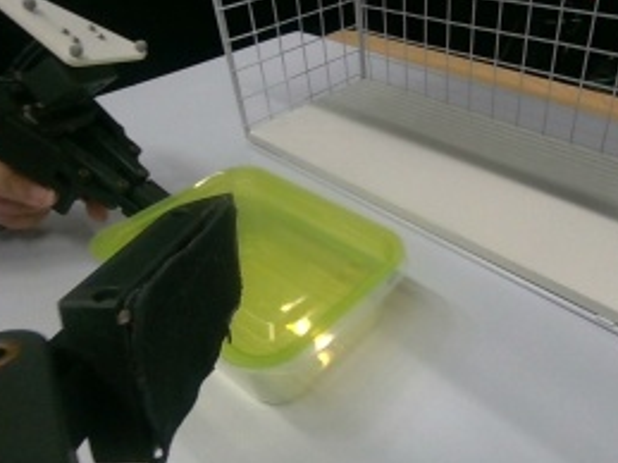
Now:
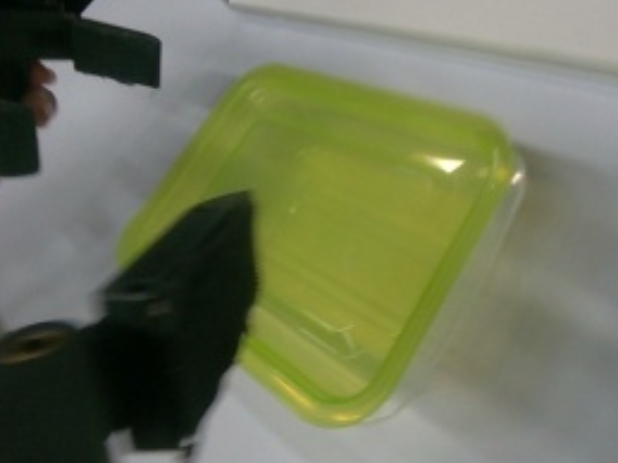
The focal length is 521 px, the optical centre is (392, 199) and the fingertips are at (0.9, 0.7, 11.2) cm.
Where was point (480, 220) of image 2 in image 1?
[372, 283]
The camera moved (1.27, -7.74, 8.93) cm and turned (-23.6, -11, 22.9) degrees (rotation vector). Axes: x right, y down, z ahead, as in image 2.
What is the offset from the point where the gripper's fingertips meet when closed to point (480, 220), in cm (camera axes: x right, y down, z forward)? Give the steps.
Match in image 1: (372, 283)
Lens distortion: small
Without the rotation = (372, 283) rotated by (23.6, 11, -22.9) degrees = (464, 50)
Parallax in y = 50 - 220 = -170 px
Pixels from centre = 50 - 199 = -149 px
Depth = (focal length * move down - pixels from centre * move ahead) / parallax = (521 * (-7.74) - (-149) * 8.93) / (-170) = (-4032.54 - (-1330.57)) / (-170) = -2701.97 / (-170) = 15.9 cm
Right of the camera = (x - centre x) * depth / focal length = (480 - 392) * 15.9 / 521 = 2.7 cm
Down from the camera = (y - centre y) * depth / focal length = (220 - 199) * 15.9 / 521 = 0.6 cm
Offset = (right, down, depth) - fingertips = (2.7, 0.6, 15.9) - (0.9, 0.7, 11.2) = (1.8, -0.1, 4.7) cm
Between the fingers? no
